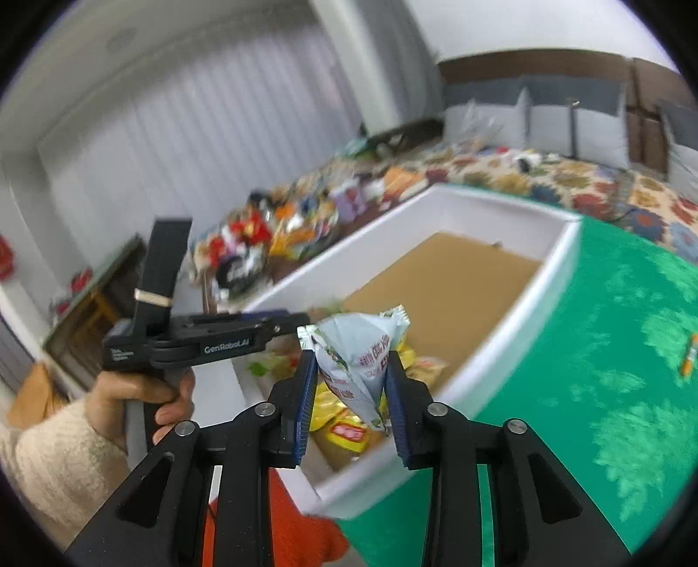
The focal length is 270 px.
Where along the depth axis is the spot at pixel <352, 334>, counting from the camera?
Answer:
About 0.108 meters.
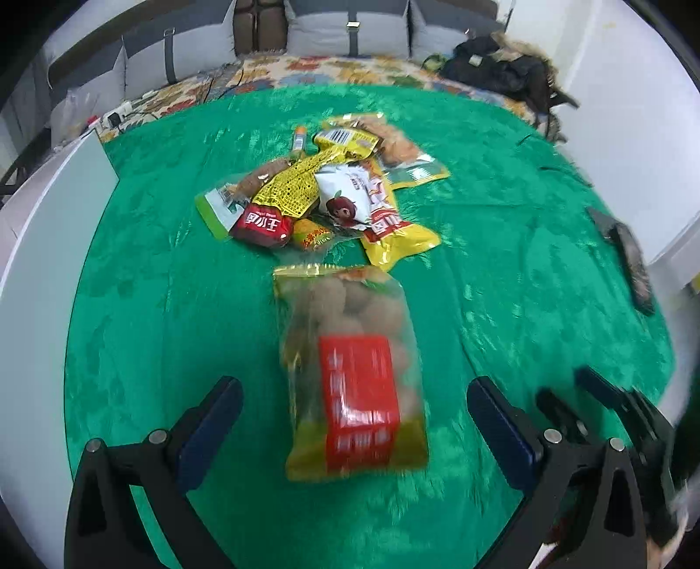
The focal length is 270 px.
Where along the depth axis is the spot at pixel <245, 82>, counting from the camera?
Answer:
About 0.588 meters.
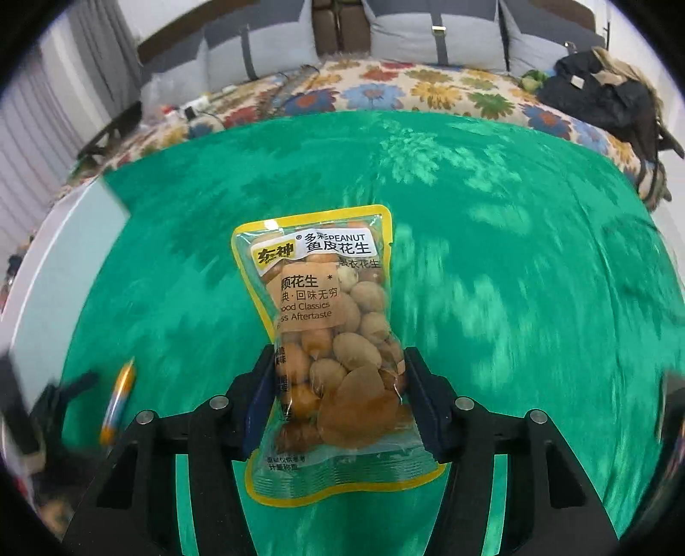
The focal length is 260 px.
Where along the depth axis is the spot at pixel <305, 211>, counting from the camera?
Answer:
About 0.247 meters.
